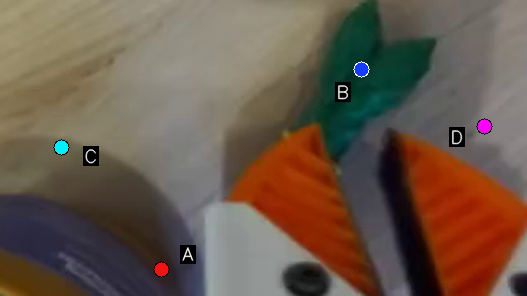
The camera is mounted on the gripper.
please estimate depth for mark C Somewhere near 0.227 metres.
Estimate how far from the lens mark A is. About 0.220 metres.
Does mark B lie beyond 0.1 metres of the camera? yes
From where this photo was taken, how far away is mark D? Somewhere near 0.222 metres.
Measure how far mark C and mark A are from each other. The distance is about 0.064 metres.
